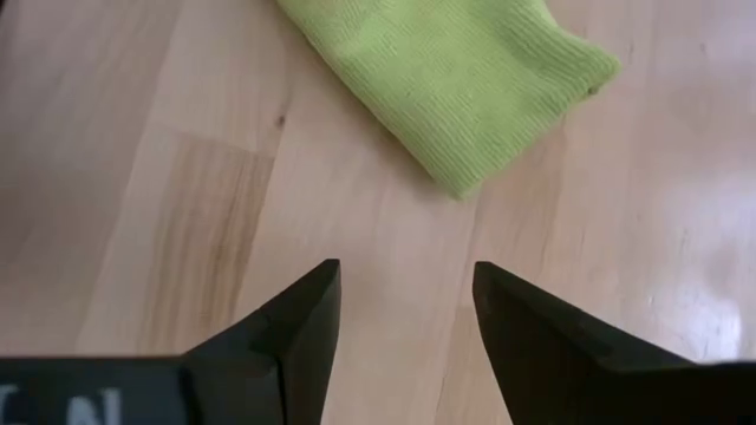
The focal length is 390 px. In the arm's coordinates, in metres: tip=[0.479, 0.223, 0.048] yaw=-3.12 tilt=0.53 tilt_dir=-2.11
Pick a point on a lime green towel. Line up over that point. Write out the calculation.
Lime green towel: at (466, 70)
Spot straight below the gripper: (365, 268)
Gap right in the image: about 0.033 m
Gap up in the image: about 0.078 m
Image right, in the arm's axes = (cos(yaw), sin(yaw)) = (cos(-3.12), sin(-3.12)) = (-1.000, -0.022)
Image up, in the arm's axes = (-sin(yaw), cos(yaw)) = (0.022, -1.000)
Move = gap right * image right + gap up * image up = 0.033 * (-1.000, -0.022) + 0.078 * (0.022, -1.000) = (-0.031, -0.079) m
New position = tip + move = (0.479, 0.223) + (-0.031, -0.079) = (0.448, 0.144) m
Distance to move = sqrt((-0.031)^2 + (-0.079)^2) = 0.085 m
Lined up before moving (within 0.02 m)? 0.085 >= 0.02, so no
